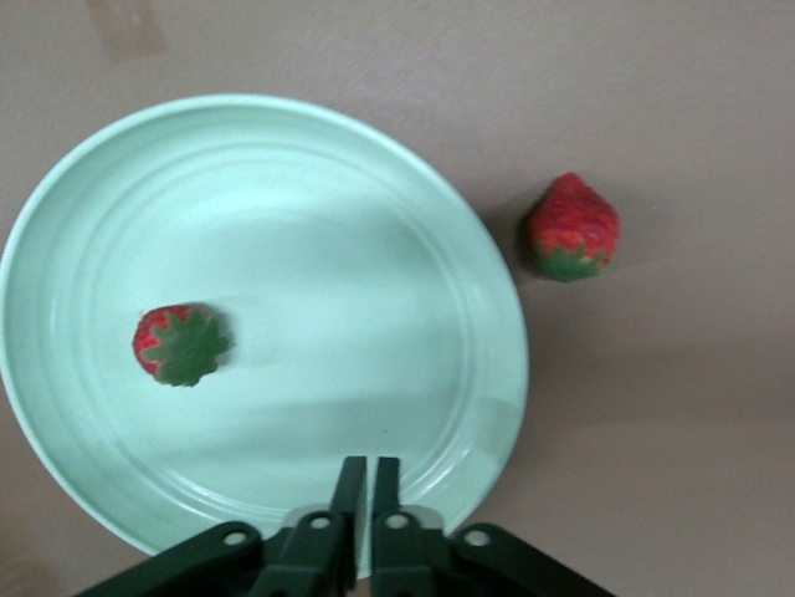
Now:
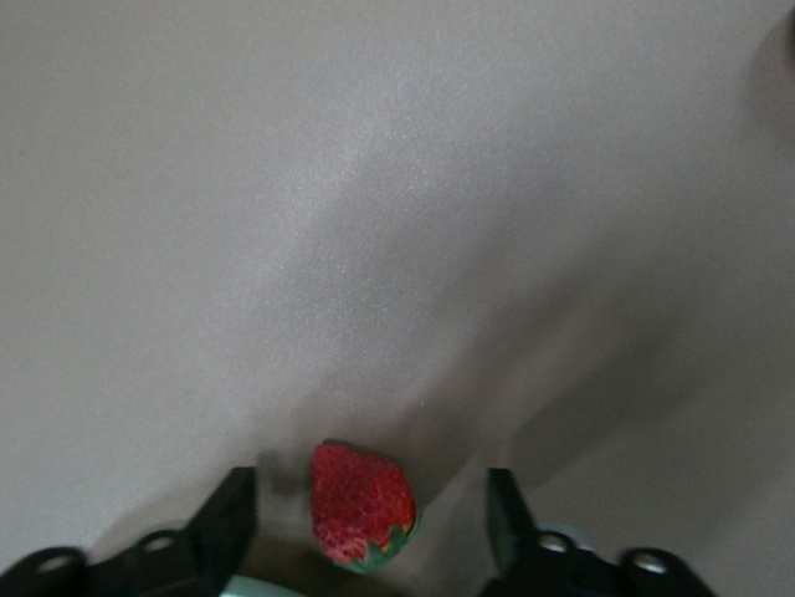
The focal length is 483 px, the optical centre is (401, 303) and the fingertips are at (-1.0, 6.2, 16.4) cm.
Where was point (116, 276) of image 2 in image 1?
out of view
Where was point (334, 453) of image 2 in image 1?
[574, 180]
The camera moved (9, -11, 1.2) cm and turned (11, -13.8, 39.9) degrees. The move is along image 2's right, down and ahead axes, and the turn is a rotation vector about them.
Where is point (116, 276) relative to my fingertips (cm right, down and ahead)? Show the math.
In image 1: out of view, so can't triangulate
Depth by eye ≈ 15.9 cm
Right of the camera = (x - centre x) × depth / focal length = (116 - 401) × 15.9 / 483 = -9.4 cm
Down from the camera = (y - centre y) × depth / focal length = (276 - 303) × 15.9 / 483 = -0.9 cm
From the fingertips = (right, down, depth) - fingertips = (-9.4, -0.9, 15.9) - (-1.0, 6.2, 16.4) = (-8.4, -7.1, -0.5) cm
Would closing now pinch that exact spot? no
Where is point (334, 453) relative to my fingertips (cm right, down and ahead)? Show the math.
In image 1: (574, 180)
Lens distortion: small
With the camera's turn undone = (574, 180) rotated by (-11, 13.8, -39.9) degrees = (598, 137)
Parallax in y = 137 - 453 = -316 px
Pixels from centre = 137 - 303 = -166 px
Depth = (focal length × move down - pixels from centre × move ahead) / parallax = (483 × (-11) - (-166) × 1.2) / (-316) = (-5313 - (-199.2)) / (-316) = -5113.8 / (-316) = 16.2 cm
Right of the camera = (x - centre x) × depth / focal length = (334 - 401) × 16.2 / 483 = -2.2 cm
Down from the camera = (y - centre y) × depth / focal length = (453 - 303) × 16.2 / 483 = 5.0 cm
From the fingertips = (right, down, depth) - fingertips = (-2.2, 5.0, 16.2) - (-1.0, 6.2, 16.4) = (-1.2, -1.2, -0.2) cm
Would closing now pinch that exact spot? maybe
